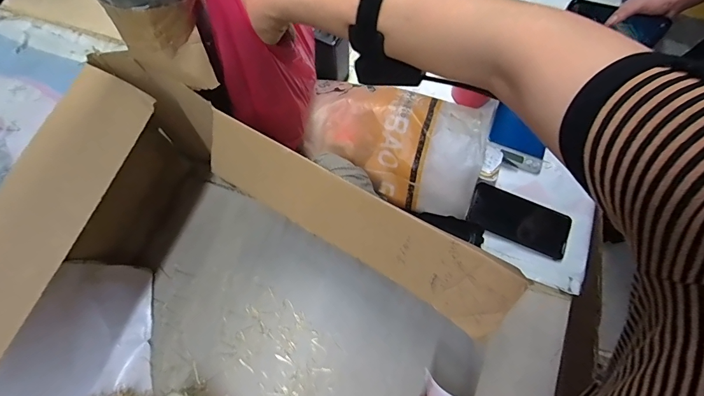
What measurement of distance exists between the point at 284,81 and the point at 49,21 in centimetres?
67.4

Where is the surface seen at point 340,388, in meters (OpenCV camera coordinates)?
(-0.018, 0.286, 0.551)

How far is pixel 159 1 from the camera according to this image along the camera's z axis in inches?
13.03

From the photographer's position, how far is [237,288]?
0.592 m

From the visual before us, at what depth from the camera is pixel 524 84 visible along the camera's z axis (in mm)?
264

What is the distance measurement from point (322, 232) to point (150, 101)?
9.65 inches

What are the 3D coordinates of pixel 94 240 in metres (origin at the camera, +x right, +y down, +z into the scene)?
(-0.383, 0.064, 0.548)

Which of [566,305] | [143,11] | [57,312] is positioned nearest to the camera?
[143,11]

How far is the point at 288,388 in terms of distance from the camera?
0.549 m

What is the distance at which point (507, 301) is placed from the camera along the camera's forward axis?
35.2cm

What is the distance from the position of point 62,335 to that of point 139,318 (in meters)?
0.096

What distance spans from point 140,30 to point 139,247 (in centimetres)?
37.0

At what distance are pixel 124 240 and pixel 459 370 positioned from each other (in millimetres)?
556

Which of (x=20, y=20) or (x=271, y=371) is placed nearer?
(x=271, y=371)

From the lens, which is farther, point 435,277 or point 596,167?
point 435,277

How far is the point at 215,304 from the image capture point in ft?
1.929

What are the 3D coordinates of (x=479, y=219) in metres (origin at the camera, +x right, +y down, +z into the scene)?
(0.213, 0.036, 0.614)

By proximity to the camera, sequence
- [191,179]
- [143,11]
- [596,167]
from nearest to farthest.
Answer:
[596,167], [143,11], [191,179]

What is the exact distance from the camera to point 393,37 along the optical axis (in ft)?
0.997

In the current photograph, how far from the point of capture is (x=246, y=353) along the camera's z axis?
1.853 ft

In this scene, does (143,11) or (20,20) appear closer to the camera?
(143,11)

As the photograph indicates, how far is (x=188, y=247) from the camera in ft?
2.010

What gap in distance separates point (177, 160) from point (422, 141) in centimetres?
41.0
